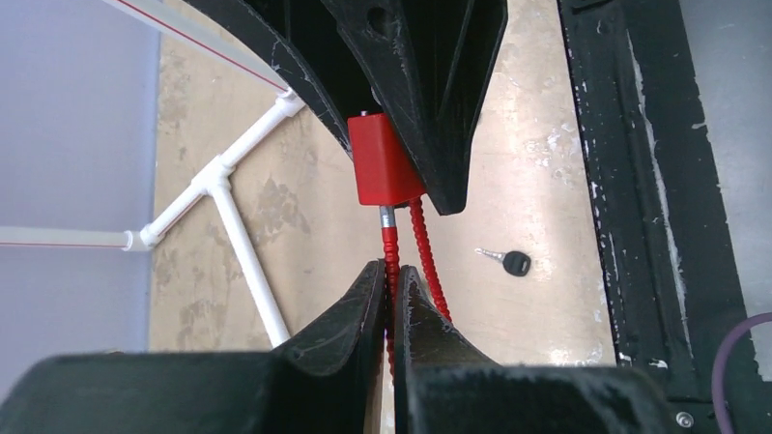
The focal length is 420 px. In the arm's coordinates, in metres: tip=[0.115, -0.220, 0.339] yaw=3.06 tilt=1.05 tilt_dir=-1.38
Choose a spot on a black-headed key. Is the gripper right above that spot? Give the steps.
Black-headed key: pixel (516, 262)
Spot straight below the gripper: (535, 271)
Offset right in the picture ~ -0.020 m
Offset up in the picture ~ 0.009 m
Picture right, in the arm's axes = (cos(yaw), sin(yaw)) = (cos(3.06), sin(3.06)) = (-0.997, 0.082)
Picture up, in the arm's axes = (-sin(yaw), cos(yaw)) = (-0.082, -0.997)
Move = offset right * picture right + offset up * picture up = -0.020 * (-0.997, 0.082) + 0.009 * (-0.082, -0.997) = (0.019, -0.011) m
New position = tip + move = (0.115, -0.220) + (0.019, -0.011) = (0.134, -0.231) m
Length of the move = sqrt(0.019**2 + (-0.011)**2) = 0.022 m
Lined up (within 0.02 m)? 0.022 >= 0.02, so no
